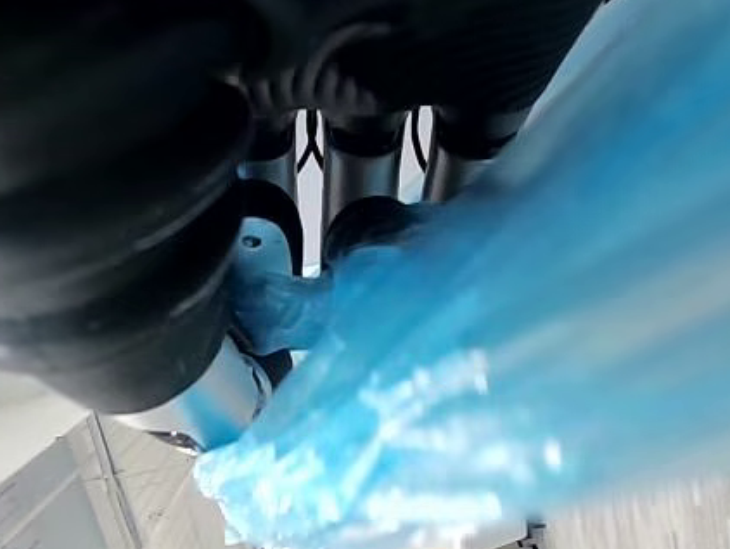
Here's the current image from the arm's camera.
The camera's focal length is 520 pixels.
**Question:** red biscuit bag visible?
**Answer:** nope

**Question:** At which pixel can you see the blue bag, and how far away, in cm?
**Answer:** (613, 286), 7cm

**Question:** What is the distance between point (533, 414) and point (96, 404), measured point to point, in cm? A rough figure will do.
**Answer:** 6cm

